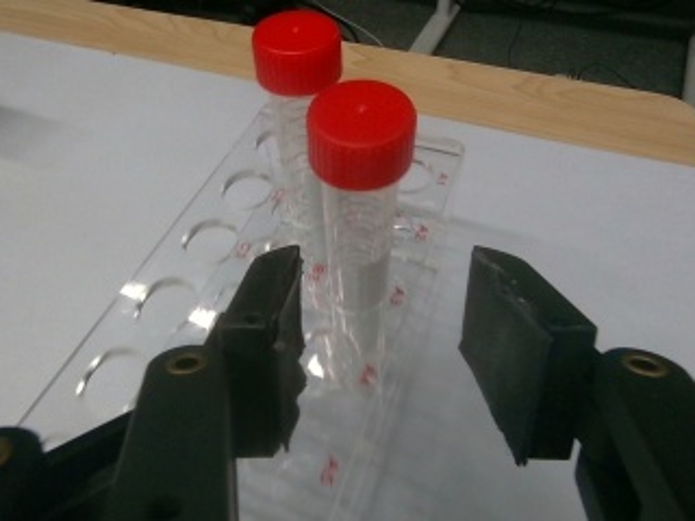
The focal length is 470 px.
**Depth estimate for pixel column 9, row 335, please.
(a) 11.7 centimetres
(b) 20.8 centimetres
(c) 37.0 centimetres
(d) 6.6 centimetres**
(b) 20.8 centimetres

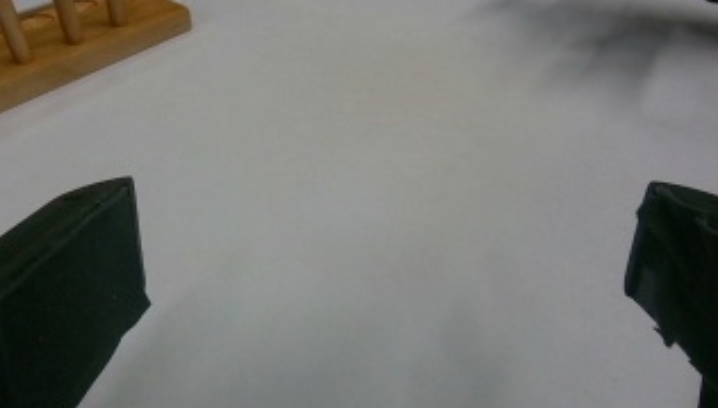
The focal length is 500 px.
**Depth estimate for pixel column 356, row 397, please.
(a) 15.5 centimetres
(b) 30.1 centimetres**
(a) 15.5 centimetres

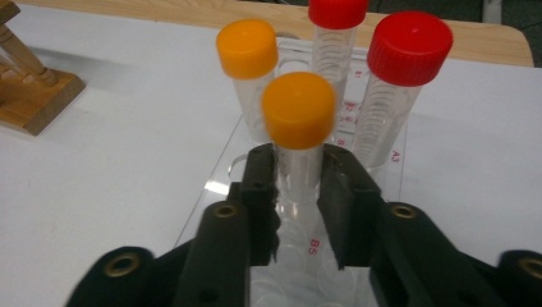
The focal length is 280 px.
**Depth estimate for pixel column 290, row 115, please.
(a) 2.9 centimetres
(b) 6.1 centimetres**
(b) 6.1 centimetres

